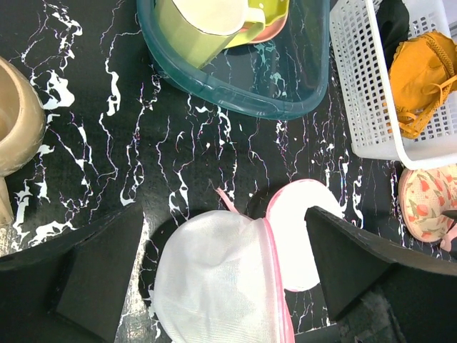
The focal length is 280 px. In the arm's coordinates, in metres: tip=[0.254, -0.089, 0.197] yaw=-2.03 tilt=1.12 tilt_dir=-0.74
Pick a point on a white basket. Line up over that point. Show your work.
White basket: at (355, 41)
Where the gripper would land: (143, 216)
Error right in the image: about 0.305 m
Error up in the image: about 0.290 m
Image right, in the arm's axes = (cos(yaw), sin(yaw)) = (cos(-2.03), sin(-2.03)) = (-0.443, -0.896)
Image up, in the arm's axes = (-sin(yaw), cos(yaw)) = (0.896, -0.443)
Move = error right * image right + error up * image up = 0.305 * (-0.443, -0.896) + 0.290 * (0.896, -0.443) = (0.125, -0.402) m
Goal = tip + move = (0.254, -0.089) + (0.125, -0.402) = (0.379, -0.491) m
Distance to move = sqrt(0.125^2 + (-0.402)^2) = 0.421 m
Already lined up (within 0.02 m)? 0.421 >= 0.02, so no
